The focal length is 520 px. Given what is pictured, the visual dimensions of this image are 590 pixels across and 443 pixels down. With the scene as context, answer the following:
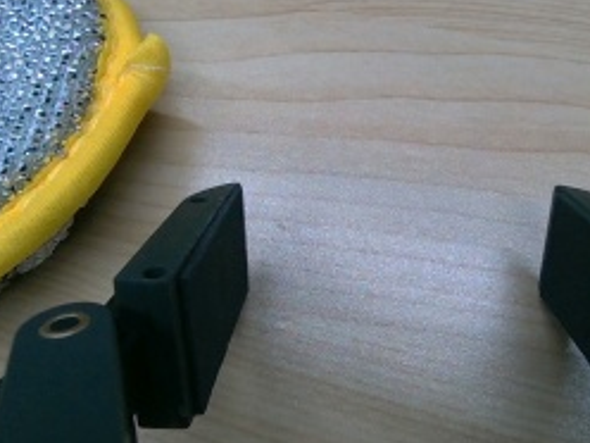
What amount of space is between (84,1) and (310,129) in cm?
5.7

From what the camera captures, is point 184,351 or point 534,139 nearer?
point 184,351

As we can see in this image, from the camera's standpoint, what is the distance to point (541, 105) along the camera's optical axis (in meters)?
0.127

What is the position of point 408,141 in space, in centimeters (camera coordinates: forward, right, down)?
(12.5, 2.8, -2.0)

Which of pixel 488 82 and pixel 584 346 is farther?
pixel 488 82

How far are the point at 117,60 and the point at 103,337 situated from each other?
2.78 inches

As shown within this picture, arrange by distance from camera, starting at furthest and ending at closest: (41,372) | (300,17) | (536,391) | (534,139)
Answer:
(300,17) → (534,139) → (536,391) → (41,372)

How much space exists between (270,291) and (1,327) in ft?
0.182

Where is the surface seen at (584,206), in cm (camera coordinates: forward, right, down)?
(7.9, 4.7, -0.2)

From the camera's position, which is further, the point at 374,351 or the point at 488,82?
the point at 488,82

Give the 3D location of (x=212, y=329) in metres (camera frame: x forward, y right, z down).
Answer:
(0.079, -0.012, 0.016)

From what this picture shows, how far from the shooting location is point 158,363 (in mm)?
70

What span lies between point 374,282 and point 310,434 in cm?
3.3

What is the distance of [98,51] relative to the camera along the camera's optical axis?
112 mm

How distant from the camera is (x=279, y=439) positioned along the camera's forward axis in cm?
10.0

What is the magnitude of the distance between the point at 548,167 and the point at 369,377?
0.066 meters

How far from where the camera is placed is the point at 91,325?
0.212 feet

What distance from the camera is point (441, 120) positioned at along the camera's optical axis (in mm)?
127

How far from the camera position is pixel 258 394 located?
10.4cm

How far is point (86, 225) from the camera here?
12.3 centimetres

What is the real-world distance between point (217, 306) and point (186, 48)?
0.090 metres

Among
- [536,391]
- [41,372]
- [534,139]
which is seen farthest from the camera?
[534,139]

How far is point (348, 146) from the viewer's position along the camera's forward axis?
12.6 centimetres
